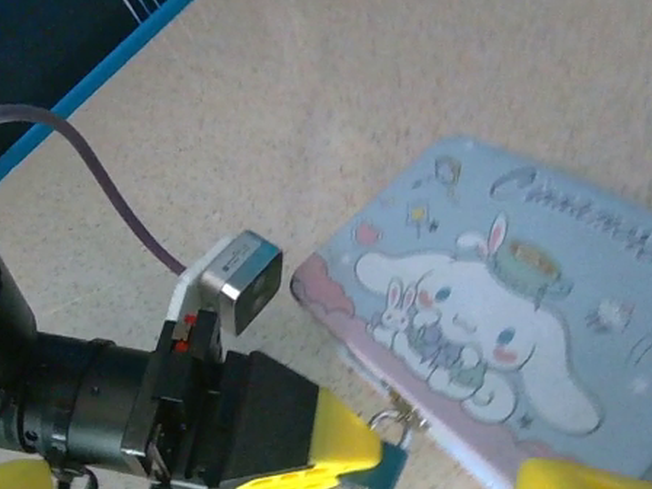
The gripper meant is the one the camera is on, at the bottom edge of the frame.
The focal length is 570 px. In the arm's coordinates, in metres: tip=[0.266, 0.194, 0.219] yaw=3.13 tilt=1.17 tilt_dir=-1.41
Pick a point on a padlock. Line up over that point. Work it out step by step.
Padlock: at (390, 467)
Where the gripper would land: below the image
Error right in the image ≈ -0.017 m
Error up in the image ≈ 0.061 m
Image right, in the arm's axes = (cos(yaw), sin(yaw)) = (cos(3.13), sin(3.13)) = (-1.000, 0.012)
Image up, in the arm's axes = (-sin(yaw), cos(yaw)) = (-0.012, -1.000)
Move = error right × image right + error up × image up = -0.017 × (-1.000, 0.012) + 0.061 × (-0.012, -1.000) = (0.016, -0.061) m
Target = tip + move = (0.266, 0.194) + (0.016, -0.061) = (0.282, 0.133) m
Distance to move = √(0.016² + (-0.061)²) = 0.063 m
Lined up to begin with (within 0.02 m)? 0.063 ≥ 0.02, so no
